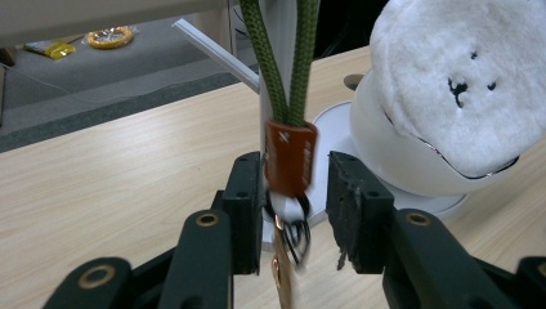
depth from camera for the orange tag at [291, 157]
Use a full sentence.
The orange tag at [291, 157] sits 95 millimeters from the camera.
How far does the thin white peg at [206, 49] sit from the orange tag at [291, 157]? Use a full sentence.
The thin white peg at [206, 49] lies at a distance from the orange tag at [291, 157] of about 79 millimeters.
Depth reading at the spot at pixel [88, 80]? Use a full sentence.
From the lens, the spot at pixel [88, 80] is about 1495 millimeters away.
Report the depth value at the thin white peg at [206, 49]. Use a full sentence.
Along the camera's viewing axis, the thin white peg at [206, 49] is 139 millimeters out.
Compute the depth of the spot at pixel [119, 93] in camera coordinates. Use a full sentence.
Looking through the camera, the spot at pixel [119, 93] is about 1432 millimeters away.
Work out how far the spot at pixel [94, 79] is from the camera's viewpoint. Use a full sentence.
The camera is separated from the spot at pixel [94, 79] by 1504 millimeters.
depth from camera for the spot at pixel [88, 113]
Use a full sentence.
In camera coordinates, the spot at pixel [88, 113] has a depth of 1312 millimeters.
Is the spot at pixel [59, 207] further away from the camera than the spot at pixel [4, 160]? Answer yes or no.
no
